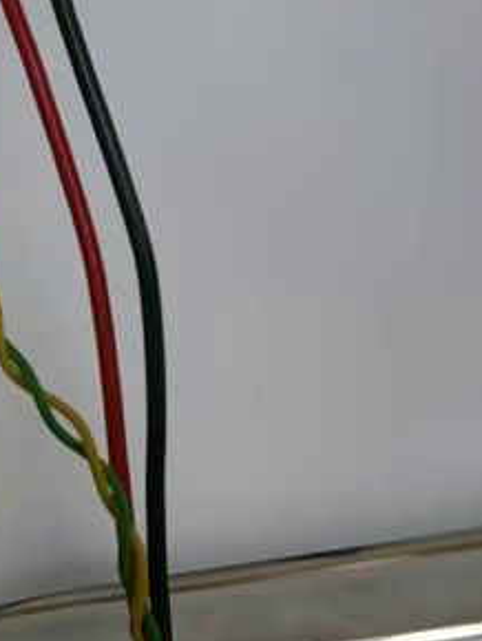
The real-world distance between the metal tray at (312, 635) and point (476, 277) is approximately 9.7 cm.
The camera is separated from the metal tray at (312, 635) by 21.5 cm.
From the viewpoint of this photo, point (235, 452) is 22.8 cm away.
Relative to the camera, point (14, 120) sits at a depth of 20.3 cm.
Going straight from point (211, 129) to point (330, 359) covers 6.5 cm.
